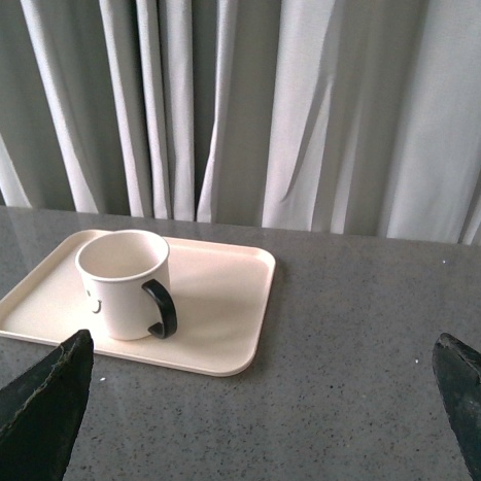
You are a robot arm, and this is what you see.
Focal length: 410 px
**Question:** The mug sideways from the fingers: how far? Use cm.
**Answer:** Left 12.9 centimetres

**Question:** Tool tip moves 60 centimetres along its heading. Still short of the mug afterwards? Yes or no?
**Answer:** No

